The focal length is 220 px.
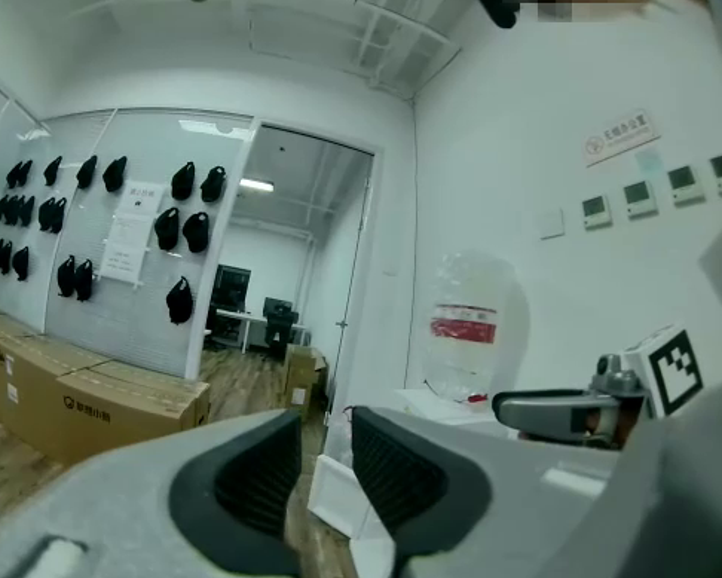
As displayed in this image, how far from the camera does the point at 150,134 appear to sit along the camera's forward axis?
102.3cm

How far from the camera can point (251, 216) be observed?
427.6 centimetres

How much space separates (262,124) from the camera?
1358 millimetres

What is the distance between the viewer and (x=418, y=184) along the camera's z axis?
151.0 cm

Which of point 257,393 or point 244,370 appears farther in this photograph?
point 244,370

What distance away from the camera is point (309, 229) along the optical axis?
175.91 inches

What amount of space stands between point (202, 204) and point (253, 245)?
336.7 cm

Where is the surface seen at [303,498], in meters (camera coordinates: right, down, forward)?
(-0.284, 1.176, 0.935)

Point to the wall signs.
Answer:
[621, 137]

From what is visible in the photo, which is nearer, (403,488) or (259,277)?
(403,488)

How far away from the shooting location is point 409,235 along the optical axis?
1504 mm

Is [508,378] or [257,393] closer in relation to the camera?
[508,378]

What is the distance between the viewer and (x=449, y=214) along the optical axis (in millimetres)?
1157

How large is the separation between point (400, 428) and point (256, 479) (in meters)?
0.064

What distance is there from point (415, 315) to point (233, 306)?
3.917 m

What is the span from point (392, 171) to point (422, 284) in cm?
95.6

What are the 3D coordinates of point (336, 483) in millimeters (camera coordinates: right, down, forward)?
(-85, 881, 809)

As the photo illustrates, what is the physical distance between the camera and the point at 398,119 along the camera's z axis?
1.732 meters
